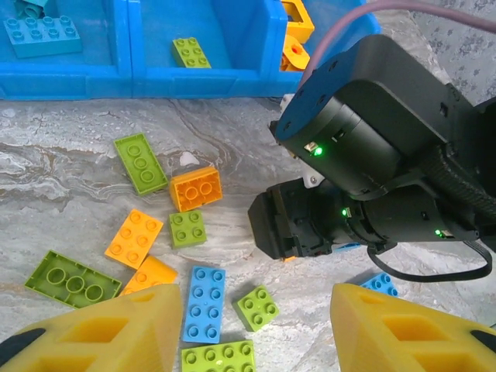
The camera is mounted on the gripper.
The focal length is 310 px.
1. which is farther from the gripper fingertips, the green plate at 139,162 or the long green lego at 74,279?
The green plate
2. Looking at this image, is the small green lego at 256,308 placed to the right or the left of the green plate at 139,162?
Right
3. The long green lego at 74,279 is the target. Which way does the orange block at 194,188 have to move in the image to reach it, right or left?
Left
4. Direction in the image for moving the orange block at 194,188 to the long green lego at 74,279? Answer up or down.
Down
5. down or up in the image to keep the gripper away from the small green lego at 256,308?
Up
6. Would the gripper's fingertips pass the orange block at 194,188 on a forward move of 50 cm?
Yes
